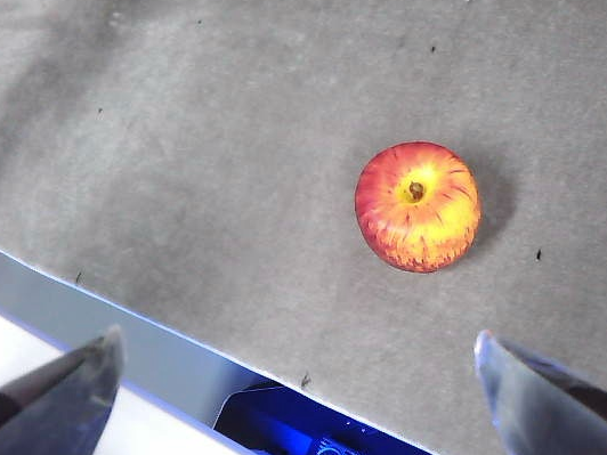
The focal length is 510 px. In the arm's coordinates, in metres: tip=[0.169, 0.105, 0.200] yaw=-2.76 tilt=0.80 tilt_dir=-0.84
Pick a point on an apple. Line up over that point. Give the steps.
Apple: pixel (419, 204)
Spot straight below the gripper: (413, 403)
Gap right in the image ≈ 0.020 m
Gap up in the image ≈ 0.096 m
Image right, in the arm's axes = (cos(yaw), sin(yaw)) = (cos(-2.76), sin(-2.76)) = (-0.928, -0.372)
Image up, in the arm's axes = (-sin(yaw), cos(yaw)) = (0.372, -0.928)
Move = gap right · image right + gap up · image up = 0.020 · (-0.928, -0.372) + 0.096 · (0.372, -0.928) = (0.017, -0.097) m
Goal = tip + move = (0.169, 0.105) + (0.017, -0.097) = (0.186, 0.008) m
Length of the move = √(0.017² + (-0.097)²) = 0.098 m
Lined up to begin with (within 0.02 m)? 0.098 ≥ 0.02, so no
